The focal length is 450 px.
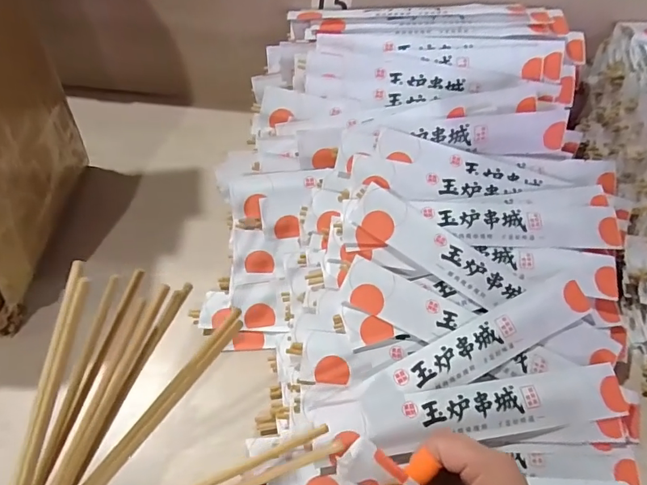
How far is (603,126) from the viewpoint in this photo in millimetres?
541

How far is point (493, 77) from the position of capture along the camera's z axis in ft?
1.63

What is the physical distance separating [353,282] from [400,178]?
124 millimetres

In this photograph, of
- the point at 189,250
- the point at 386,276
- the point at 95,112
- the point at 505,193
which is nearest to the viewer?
the point at 386,276

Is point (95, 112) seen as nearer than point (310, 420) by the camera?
No

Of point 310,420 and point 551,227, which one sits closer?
point 310,420

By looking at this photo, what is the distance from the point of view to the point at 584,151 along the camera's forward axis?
1.802 feet

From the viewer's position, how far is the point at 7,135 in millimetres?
399

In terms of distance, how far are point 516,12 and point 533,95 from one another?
0.13 m

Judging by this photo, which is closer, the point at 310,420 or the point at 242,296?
the point at 310,420

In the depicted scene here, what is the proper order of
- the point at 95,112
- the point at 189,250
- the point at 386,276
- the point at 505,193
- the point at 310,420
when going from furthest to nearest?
1. the point at 95,112
2. the point at 189,250
3. the point at 505,193
4. the point at 386,276
5. the point at 310,420

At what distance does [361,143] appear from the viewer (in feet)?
1.53

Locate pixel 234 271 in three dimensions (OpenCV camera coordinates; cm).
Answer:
(-9.2, 3.0, 47.2)

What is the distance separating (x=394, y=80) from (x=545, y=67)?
171 millimetres

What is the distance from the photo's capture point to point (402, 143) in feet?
1.52

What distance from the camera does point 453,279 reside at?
0.42 meters

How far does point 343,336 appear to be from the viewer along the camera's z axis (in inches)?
16.10

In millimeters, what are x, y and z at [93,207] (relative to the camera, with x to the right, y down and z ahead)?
(-272, -42, 534)

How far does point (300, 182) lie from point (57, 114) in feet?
0.92

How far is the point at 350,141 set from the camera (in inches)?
18.50

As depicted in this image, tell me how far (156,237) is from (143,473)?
0.25 m

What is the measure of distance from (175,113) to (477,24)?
42.3cm

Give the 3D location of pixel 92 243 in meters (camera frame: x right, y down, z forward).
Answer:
(-0.260, 0.001, 0.510)
